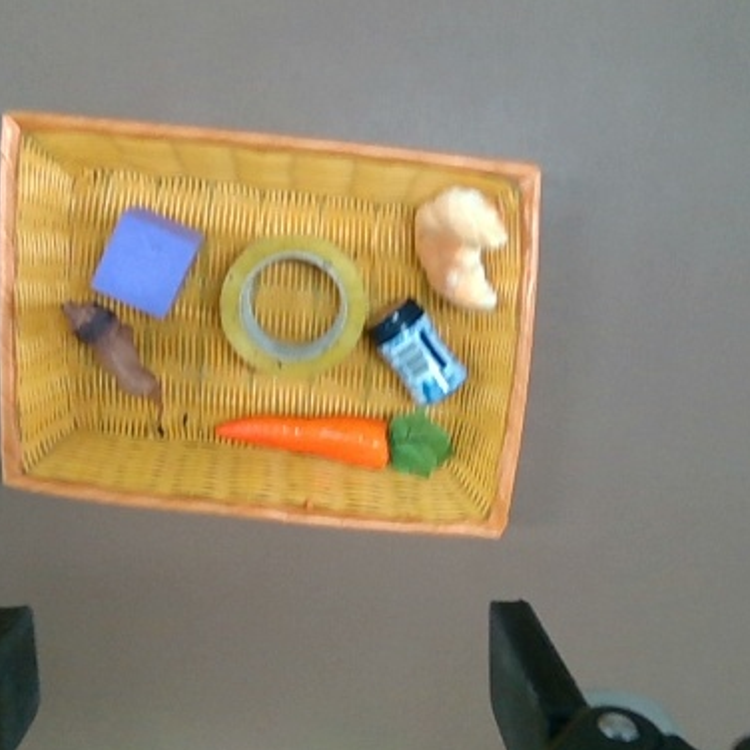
<question>How far must the end effector move forward until its tips are level with the tape? [cm] Answer in JSON.</question>
<answer>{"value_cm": 44.1}</answer>
